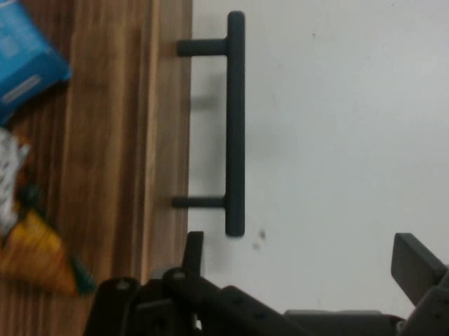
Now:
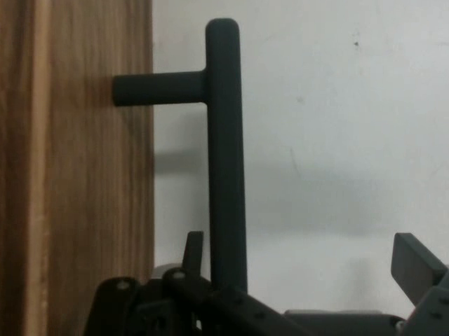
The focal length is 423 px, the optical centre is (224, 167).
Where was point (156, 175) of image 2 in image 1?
[192, 111]
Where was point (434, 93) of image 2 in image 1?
[359, 62]
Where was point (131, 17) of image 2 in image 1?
[184, 12]
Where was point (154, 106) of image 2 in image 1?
[192, 68]
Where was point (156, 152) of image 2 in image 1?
[192, 95]
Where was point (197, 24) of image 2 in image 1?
[220, 19]
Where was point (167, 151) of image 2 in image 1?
[198, 94]
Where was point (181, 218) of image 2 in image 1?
[207, 134]
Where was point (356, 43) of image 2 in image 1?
[315, 32]
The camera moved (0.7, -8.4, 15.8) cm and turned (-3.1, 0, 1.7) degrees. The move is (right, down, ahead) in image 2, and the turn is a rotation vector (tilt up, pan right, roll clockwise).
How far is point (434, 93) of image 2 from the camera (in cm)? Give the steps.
Match in image 1: (359, 62)
Lens distortion: small
Corrected for the turn = (359, 62) rotated by (3.1, 0, -1.7) degrees = (358, 33)
Parallax in x = 358 - 434 = -76 px
Pixels from centre = 358 - 224 = 134 px
Depth = (focal length * move right - pixels from centre * move ahead) / parallax = (423 * 0.7 - 134 * 15.8) / (-76) = (296.1 - 2117.2) / (-76) = -1821.1 / (-76) = 24.0 cm
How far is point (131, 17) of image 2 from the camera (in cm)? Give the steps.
Match in image 1: (184, 12)
Lens distortion: small
Corrected for the turn = (184, 12) rotated by (3.1, 0, -1.7) degrees = (178, -13)
Parallax in x = 178 - 131 = 47 px
Pixels from centre = 178 - 224 = -46 px
Depth = (focal length * move right - pixels from centre * move ahead) / parallax = (423 * 0.7 - (-46) * 15.8) / 47 = (296.1 - (-726.8)) / 47 = 1022.9 / 47 = 21.8 cm
